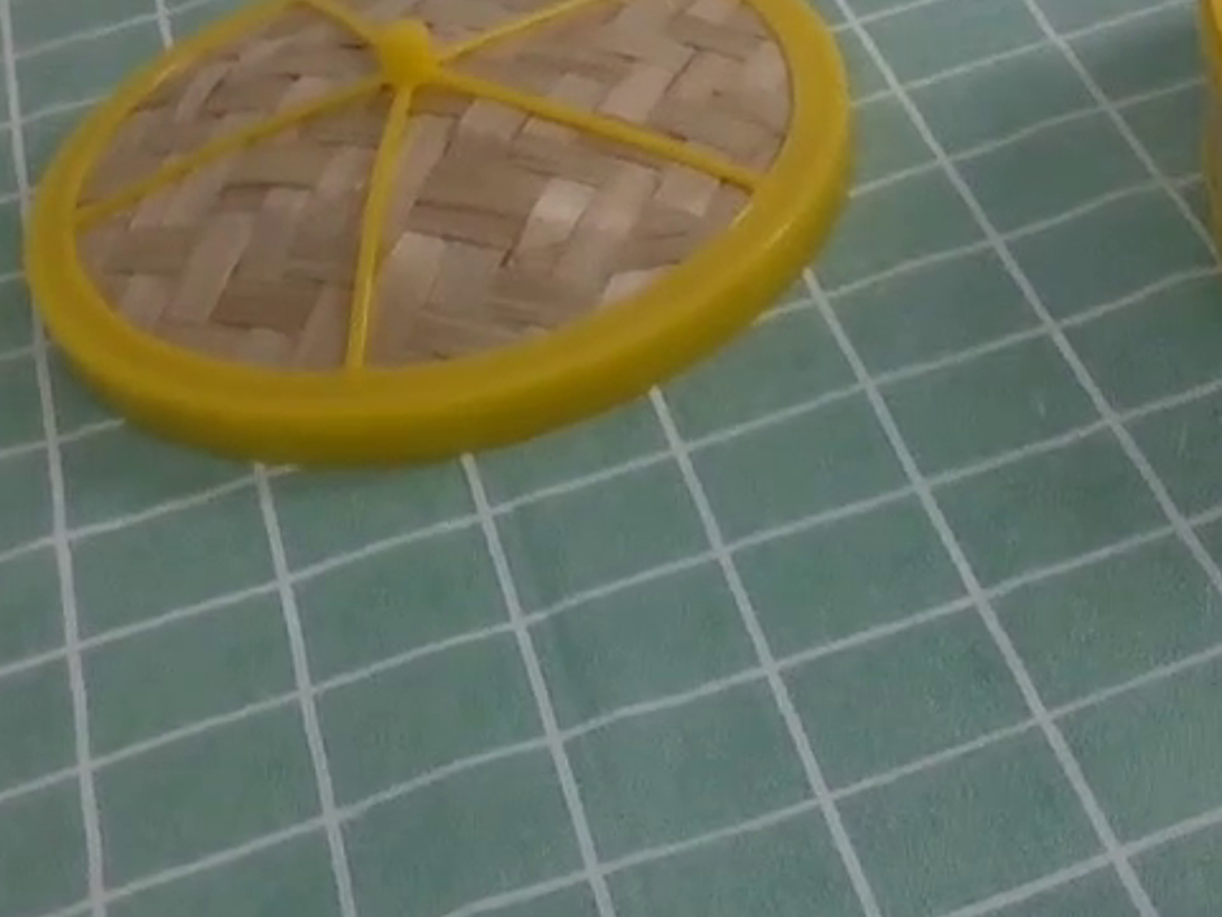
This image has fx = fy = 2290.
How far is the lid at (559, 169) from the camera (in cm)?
59.6
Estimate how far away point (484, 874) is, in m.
0.476
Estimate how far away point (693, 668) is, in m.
0.512
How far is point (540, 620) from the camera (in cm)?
52.9
